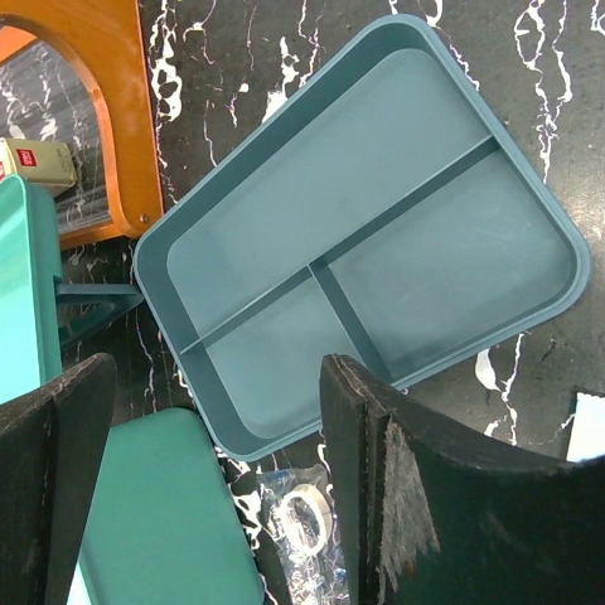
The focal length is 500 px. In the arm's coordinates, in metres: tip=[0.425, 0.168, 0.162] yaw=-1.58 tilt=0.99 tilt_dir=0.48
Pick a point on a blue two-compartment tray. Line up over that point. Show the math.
Blue two-compartment tray: pixel (382, 230)
Spot straight below the gripper: (376, 327)
Offset right in the picture ≈ 0.003 m
Offset up in the picture ≈ 0.052 m
Picture right, in the arm's axes = (cos(yaw), sin(yaw)) = (cos(-1.58), sin(-1.58)) = (-0.009, -1.000)
Picture up, in the arm's axes = (-sin(yaw), cos(yaw)) = (1.000, -0.009)
Move = offset right × picture right + offset up × picture up = 0.003 × (-0.009, -1.000) + 0.052 × (1.000, -0.009) = (0.052, -0.003) m
Goal = tip + move = (0.425, 0.168) + (0.052, -0.003) = (0.477, 0.165) m
Distance to move = √(0.052² + (-0.003)²) = 0.052 m
Lined up to begin with (within 0.02 m)? 0.052 ≥ 0.02, so no
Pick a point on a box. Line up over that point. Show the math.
Box: pixel (46, 164)
Spot straight below the gripper: (376, 327)
Offset right in the picture ≈ -0.229 m
Offset up in the picture ≈ 0.108 m
Picture right, in the arm's axes = (cos(yaw), sin(yaw)) = (cos(-1.58), sin(-1.58)) = (-0.009, -1.000)
Picture up, in the arm's axes = (-sin(yaw), cos(yaw)) = (1.000, -0.009)
Move = offset right × picture right + offset up × picture up = -0.229 × (-0.009, -1.000) + 0.108 × (1.000, -0.009) = (0.110, 0.228) m
Goal = tip + move = (0.425, 0.168) + (0.110, 0.228) = (0.535, 0.396) m
Distance to move = √(0.110² + 0.228²) = 0.253 m
Lined up to begin with (within 0.02 m)? 0.253 ≥ 0.02, so no
